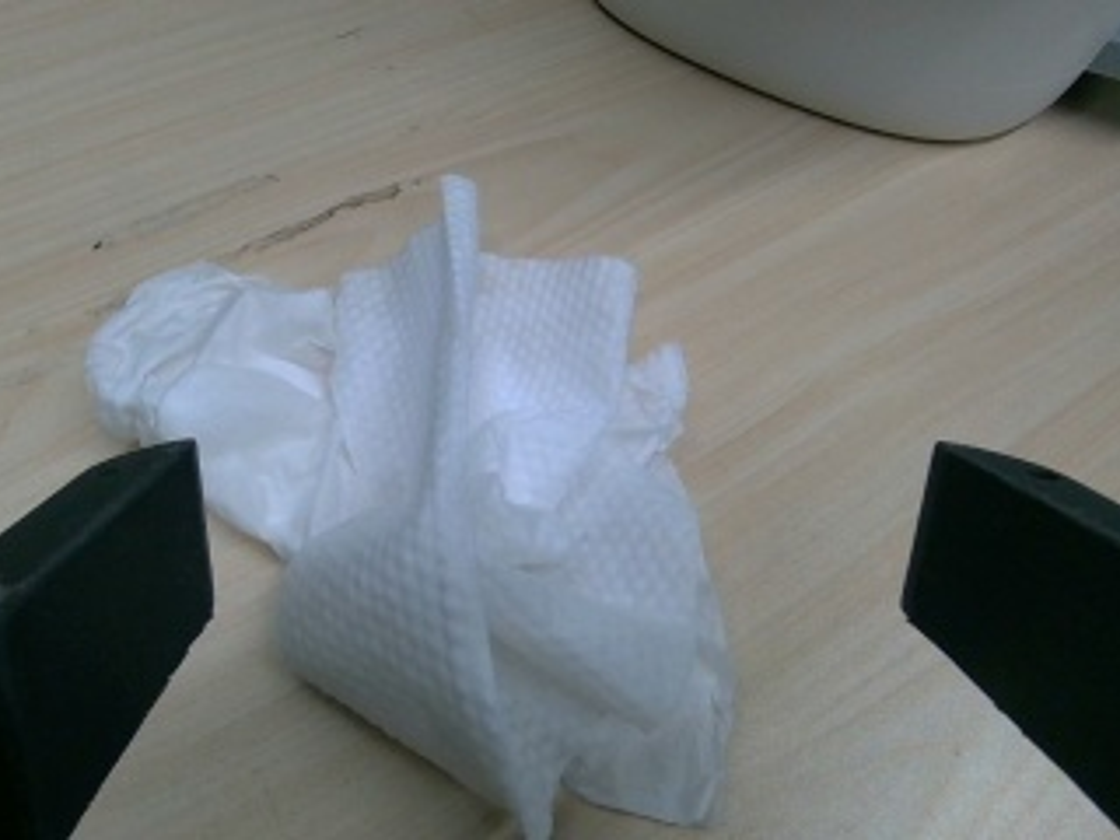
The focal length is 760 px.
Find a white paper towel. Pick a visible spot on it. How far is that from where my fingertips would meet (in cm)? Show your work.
Where the fingertips would meet: pixel (554, 471), depth ≈ 11.4 cm
White paper towel: pixel (435, 628), depth ≈ 12.2 cm
Ahead = object depth - fingertip depth = 12.2 - 11.4 = 0.8 cm
Right of the fingertips ≈ -1.8 cm
Down from the fingertips ≈ 2.6 cm
Total distance = √(ahead² + right² + down²) = √(0.8² + (-1.8)² + 2.6²) = 3.3 cm
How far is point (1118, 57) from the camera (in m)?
0.23
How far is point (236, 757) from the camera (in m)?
0.14
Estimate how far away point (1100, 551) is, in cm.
7.0
